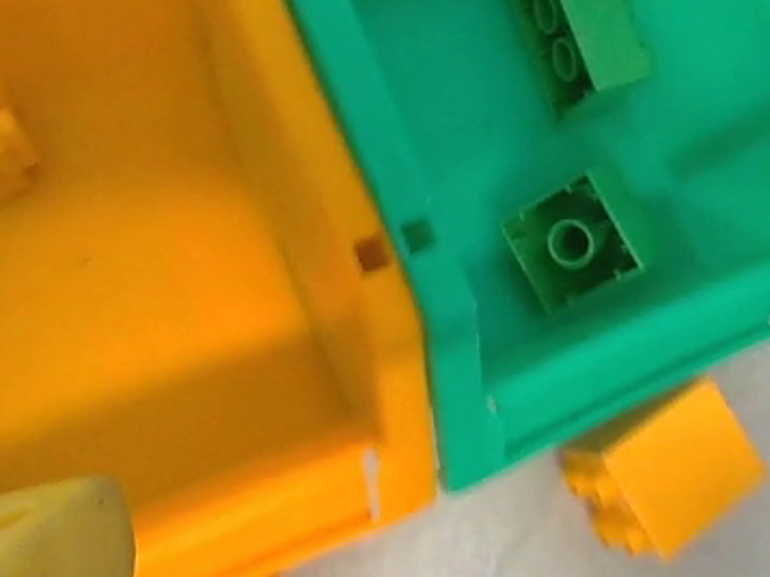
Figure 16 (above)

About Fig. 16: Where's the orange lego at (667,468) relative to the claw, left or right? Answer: Right
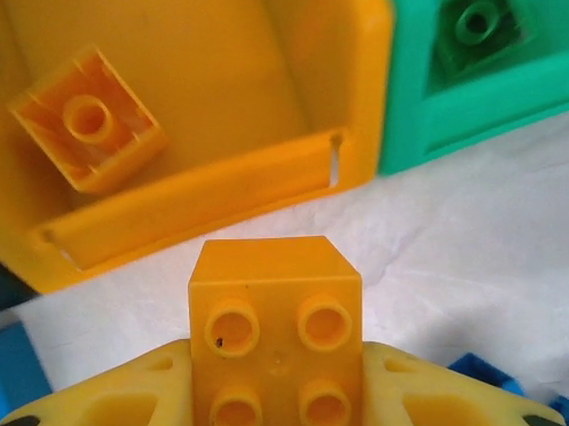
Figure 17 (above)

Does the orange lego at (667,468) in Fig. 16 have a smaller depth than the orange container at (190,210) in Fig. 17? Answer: No
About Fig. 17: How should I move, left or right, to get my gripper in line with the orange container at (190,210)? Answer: Left
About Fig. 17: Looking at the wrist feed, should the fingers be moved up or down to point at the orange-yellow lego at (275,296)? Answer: Up
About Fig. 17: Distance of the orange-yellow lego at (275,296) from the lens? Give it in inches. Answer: 3.2 inches
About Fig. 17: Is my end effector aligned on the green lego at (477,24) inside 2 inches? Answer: No
